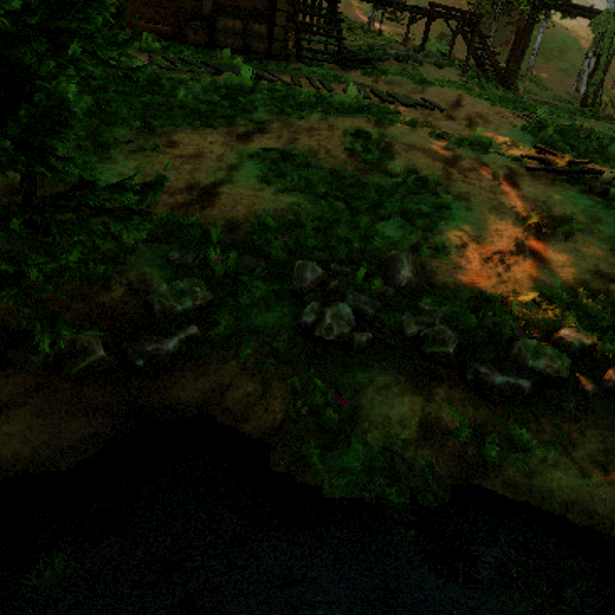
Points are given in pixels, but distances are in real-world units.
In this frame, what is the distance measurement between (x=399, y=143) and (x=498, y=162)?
1.77m

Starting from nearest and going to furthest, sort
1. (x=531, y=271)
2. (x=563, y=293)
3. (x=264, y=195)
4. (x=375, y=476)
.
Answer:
(x=375, y=476)
(x=563, y=293)
(x=531, y=271)
(x=264, y=195)

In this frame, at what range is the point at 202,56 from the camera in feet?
44.1

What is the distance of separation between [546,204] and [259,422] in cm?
589

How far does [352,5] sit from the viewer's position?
1553 inches

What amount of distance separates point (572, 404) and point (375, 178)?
4.58 metres

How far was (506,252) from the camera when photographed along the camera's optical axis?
670 centimetres

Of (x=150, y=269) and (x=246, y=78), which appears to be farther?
(x=246, y=78)

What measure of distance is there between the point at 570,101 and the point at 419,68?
8776 millimetres

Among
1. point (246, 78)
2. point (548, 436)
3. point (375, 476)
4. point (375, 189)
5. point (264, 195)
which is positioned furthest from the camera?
point (246, 78)

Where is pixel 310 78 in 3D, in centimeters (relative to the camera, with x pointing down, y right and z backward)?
(-570, 12, -1371)

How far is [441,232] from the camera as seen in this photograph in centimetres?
689

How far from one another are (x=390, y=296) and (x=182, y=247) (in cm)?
212

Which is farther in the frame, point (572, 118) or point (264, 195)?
point (572, 118)

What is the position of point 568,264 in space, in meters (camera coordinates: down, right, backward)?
(-0.54, 3.30, -6.52)

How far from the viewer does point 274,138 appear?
8737mm

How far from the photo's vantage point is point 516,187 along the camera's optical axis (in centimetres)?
826

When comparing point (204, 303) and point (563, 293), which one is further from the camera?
point (563, 293)

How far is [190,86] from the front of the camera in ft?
33.7

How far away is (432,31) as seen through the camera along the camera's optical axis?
138 feet

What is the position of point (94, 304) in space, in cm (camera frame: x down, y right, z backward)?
(-1, -178, -475)

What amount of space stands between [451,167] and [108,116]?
525 cm

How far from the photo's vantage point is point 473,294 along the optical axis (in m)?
5.69
